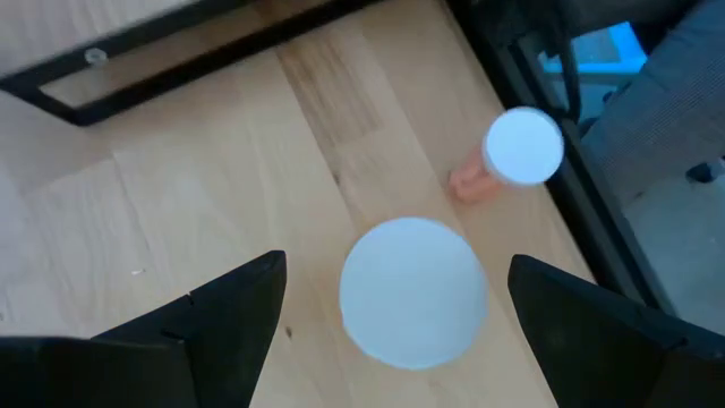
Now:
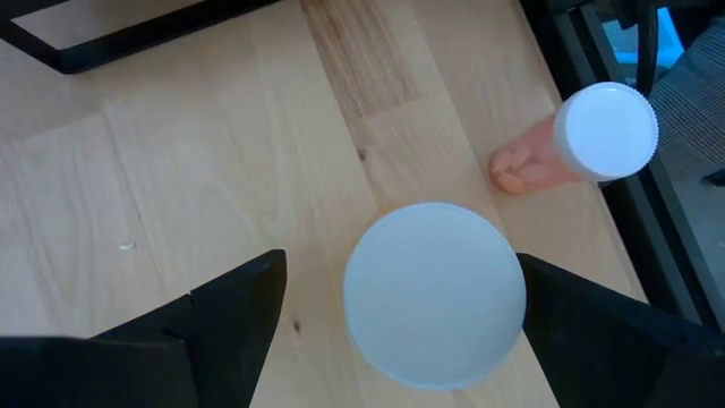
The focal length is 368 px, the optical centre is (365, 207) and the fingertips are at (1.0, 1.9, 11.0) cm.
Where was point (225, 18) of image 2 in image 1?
[212, 71]
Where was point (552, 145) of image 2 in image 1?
[482, 161]
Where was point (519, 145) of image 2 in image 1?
[468, 162]
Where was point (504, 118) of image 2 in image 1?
[459, 139]
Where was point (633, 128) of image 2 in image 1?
[542, 144]
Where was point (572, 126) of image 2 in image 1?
[493, 145]
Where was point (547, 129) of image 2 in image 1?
[479, 148]
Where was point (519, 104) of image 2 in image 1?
[471, 127]
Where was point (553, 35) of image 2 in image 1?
[497, 66]
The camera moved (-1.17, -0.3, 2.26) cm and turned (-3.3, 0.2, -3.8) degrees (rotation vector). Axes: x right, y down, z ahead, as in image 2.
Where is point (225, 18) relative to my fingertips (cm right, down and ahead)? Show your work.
Same point in image 1: (212, 71)
Lens distortion: small
Corrected for the turn = (212, 71) rotated by (3.3, -0.2, 3.8) degrees = (217, 36)
Disparity in y = 36 - 18 = 18 px
Pixels from centre = 36 - 207 = -171 px
Depth = (focal length * move down - pixels from centre * move ahead) / disparity = (368 * (-0.3) - (-171) * 2.26) / 18 = (-110.4 - (-386.46)) / 18 = 276.06 / 18 = 15.3 cm
Right of the camera = (x - centre x) * depth / focal length = (225 - 365) * 15.3 / 368 = -5.8 cm
Down from the camera = (y - centre y) * depth / focal length = (18 - 207) * 15.3 / 368 = -7.9 cm
From the fingertips = (right, down, depth) - fingertips = (-5.8, -7.9, 15.3) - (1.0, 1.9, 11.0) = (-6.8, -9.8, 4.3) cm
Between the fingers? no
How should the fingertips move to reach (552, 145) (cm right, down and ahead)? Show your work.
Same point in image 1: (482, 161)
Lens distortion: small
Corrected for the turn = (482, 161) rotated by (3.3, -0.2, 3.8) degrees = (485, 147)
Disparity in x = 485 - 552 = -67 px
Pixels from centre = 485 - 365 = 120 px
Depth = (focal length * move right - pixels from centre * move ahead) / disparity = (368 * (-1.17) - 120 * 2.26) / (-67) = (-430.56 - 271.2) / (-67) = -701.76 / (-67) = 10.5 cm
Right of the camera = (x - centre x) * depth / focal length = (552 - 365) * 10.5 / 368 = 5.3 cm
Down from the camera = (y - centre y) * depth / focal length = (145 - 207) * 10.5 / 368 = -1.8 cm
From the fingertips = (right, down, depth) - fingertips = (5.3, -1.8, 10.5) - (1.0, 1.9, 11.0) = (4.3, -3.7, -0.5) cm
Between the fingers? no
